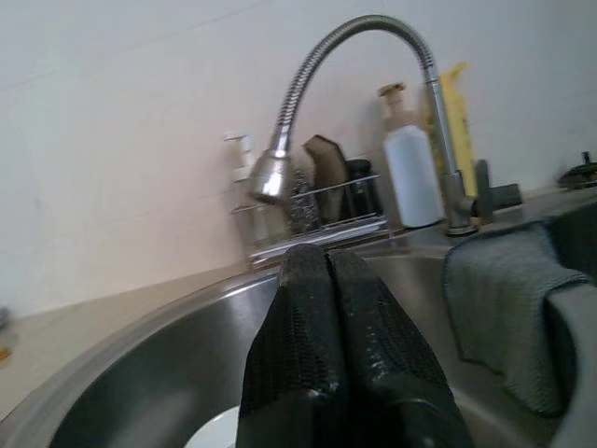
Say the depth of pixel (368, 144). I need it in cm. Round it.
56 centimetres
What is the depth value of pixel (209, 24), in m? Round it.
0.55 metres
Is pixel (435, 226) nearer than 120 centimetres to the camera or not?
yep
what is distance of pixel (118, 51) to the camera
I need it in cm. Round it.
56 centimetres
